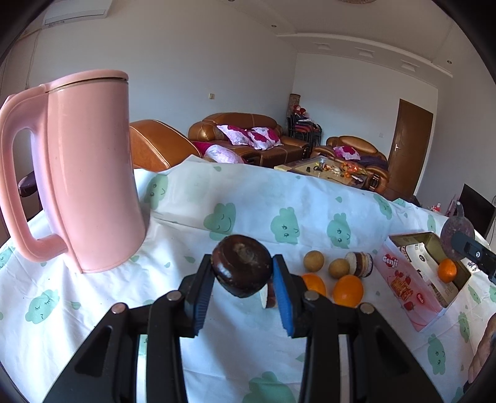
Input: If the dark brown mangosteen is pushed straight away from the pink kettle, which way does the dark brown mangosteen slide in the image, left or right?
Output: right
Input: Rejecting the object shown higher in the frame, which of the pink kettle or the dark brown mangosteen would be chosen?
Output: the dark brown mangosteen
Input: Going by the picture, should the pink kettle be shifted right or left to make it more off-centre?
Output: left
Input: Taking image rows numbered from the top, is the row of the pink kettle minus the row of the dark brown mangosteen negative or positive?
Output: negative
